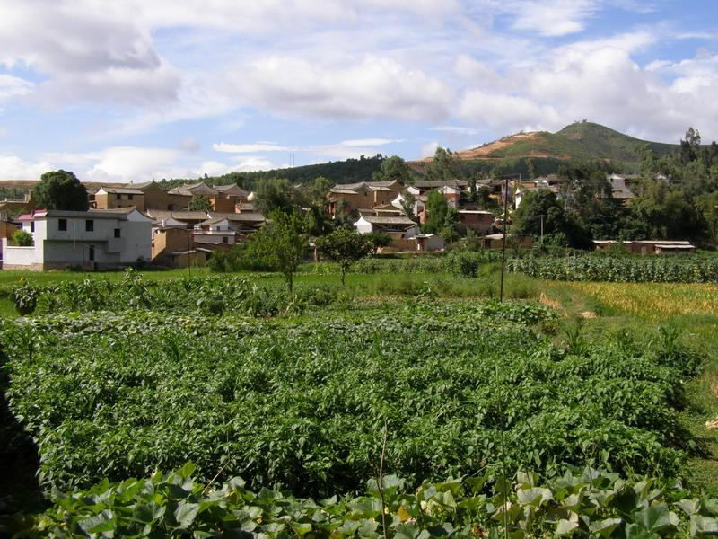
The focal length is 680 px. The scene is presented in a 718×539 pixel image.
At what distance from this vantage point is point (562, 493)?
14.1ft

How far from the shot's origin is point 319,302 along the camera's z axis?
2372 cm

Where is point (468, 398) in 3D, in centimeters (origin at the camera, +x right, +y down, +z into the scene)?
(133, 157, 824)

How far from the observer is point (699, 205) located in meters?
71.1

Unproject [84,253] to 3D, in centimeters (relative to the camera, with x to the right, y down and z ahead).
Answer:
(-1974, -113, 4875)

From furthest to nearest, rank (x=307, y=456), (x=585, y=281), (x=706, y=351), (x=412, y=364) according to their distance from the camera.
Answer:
(x=585, y=281)
(x=706, y=351)
(x=412, y=364)
(x=307, y=456)

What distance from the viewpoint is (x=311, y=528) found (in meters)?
4.14

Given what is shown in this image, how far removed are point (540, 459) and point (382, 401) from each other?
80.5 inches

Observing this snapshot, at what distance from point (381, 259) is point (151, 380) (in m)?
41.0

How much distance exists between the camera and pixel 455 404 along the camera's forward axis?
785cm

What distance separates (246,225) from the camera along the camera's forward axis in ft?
224

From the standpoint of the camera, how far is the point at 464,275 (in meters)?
35.5

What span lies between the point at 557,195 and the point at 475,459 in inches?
2781

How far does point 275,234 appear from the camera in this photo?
2645 centimetres

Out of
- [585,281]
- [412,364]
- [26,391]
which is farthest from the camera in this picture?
[585,281]

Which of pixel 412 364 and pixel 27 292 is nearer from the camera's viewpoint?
pixel 412 364

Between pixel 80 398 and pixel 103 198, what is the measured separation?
75585mm

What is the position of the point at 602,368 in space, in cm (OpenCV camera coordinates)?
(363, 148, 1009)

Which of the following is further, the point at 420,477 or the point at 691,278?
the point at 691,278

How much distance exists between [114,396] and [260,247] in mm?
17497

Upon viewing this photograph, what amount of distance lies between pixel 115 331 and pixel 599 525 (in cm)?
1368

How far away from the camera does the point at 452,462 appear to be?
256 inches

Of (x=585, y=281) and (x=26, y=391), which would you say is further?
(x=585, y=281)
